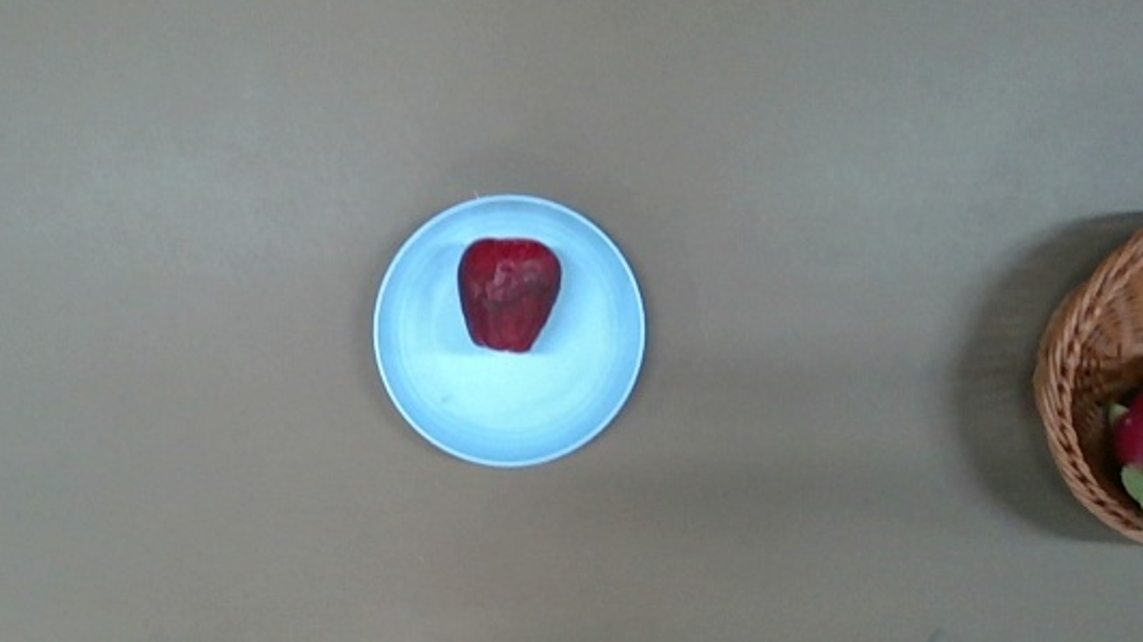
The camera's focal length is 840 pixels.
Query: Would tapping the basket at (1088, 372) from the left move it closer to the middle of the image?
Result: no
Query: If the basket at (1088, 372) were knocked straight sideways toward the farther of the photo's left and right edges, which edge would it head for, right or left?
Result: left
